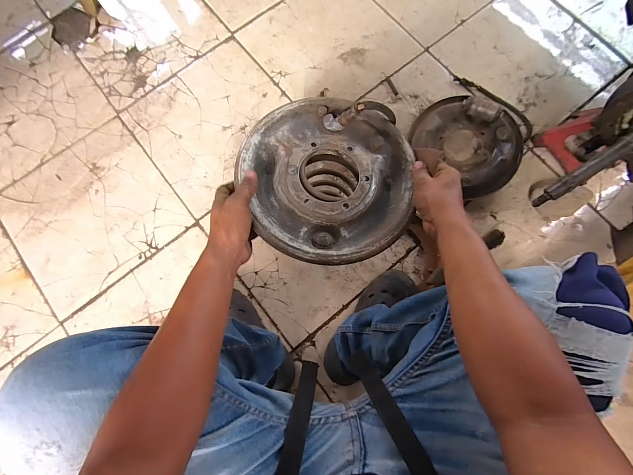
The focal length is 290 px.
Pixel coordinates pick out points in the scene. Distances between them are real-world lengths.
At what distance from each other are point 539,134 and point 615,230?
0.299 meters

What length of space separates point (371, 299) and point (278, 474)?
395mm

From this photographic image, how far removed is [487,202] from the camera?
739mm

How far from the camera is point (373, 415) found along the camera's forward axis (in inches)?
13.73

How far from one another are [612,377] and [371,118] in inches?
17.07

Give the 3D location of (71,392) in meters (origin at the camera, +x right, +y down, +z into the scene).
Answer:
(-0.222, 0.141, 0.261)

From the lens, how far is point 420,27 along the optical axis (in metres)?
0.836

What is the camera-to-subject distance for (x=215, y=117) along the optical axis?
800mm

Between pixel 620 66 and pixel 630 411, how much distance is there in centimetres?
87.3

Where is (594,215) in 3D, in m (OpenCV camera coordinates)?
(0.707, -0.056, 0.732)

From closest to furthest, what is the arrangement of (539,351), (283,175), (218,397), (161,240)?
(539,351), (218,397), (283,175), (161,240)

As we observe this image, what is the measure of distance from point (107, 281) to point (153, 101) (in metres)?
0.511

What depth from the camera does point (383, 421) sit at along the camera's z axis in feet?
1.109

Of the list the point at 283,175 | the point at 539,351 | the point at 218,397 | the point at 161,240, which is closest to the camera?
the point at 539,351

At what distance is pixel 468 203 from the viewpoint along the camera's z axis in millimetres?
745

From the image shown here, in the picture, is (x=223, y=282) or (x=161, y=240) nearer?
(x=223, y=282)

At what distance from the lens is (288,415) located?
1.173ft

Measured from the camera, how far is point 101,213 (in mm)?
762

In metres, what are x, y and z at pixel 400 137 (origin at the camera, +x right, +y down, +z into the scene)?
(0.132, -0.158, 0.454)

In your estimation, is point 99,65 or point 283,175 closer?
point 283,175

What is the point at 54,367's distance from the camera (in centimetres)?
26.6

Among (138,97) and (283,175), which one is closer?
(283,175)

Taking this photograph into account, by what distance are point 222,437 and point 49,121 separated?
38.75 inches
